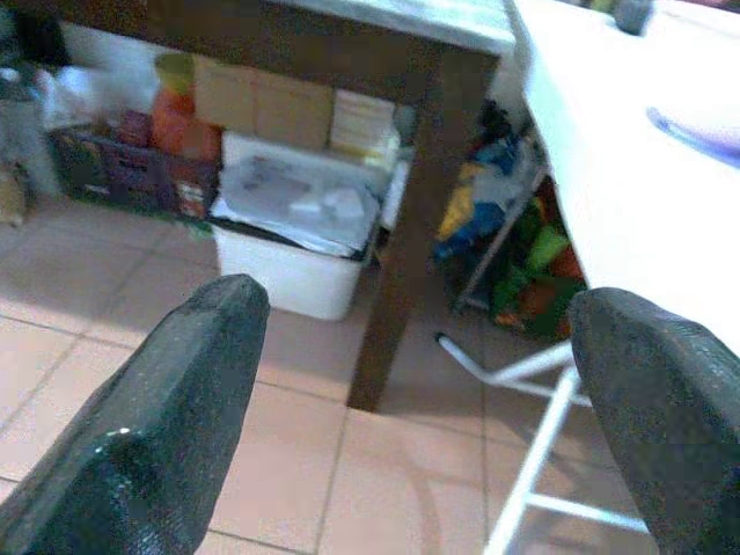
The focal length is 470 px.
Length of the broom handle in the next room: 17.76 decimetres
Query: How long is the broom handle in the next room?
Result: The broom handle in the next room is 17.76 decimetres long.
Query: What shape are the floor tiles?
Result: The floor tiles are four-sided with straight edges, like squares.
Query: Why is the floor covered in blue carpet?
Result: The floor isn't blue carpet; it's covered in pinkish tiles.
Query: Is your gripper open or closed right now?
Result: It's open.
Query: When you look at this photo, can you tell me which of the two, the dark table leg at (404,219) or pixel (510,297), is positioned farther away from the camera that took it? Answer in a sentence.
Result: Out of the dark table leg at (404,219) and pixel (510,297), the one further from the camera is pixel (510,297).
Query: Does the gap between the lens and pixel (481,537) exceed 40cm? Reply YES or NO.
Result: YES
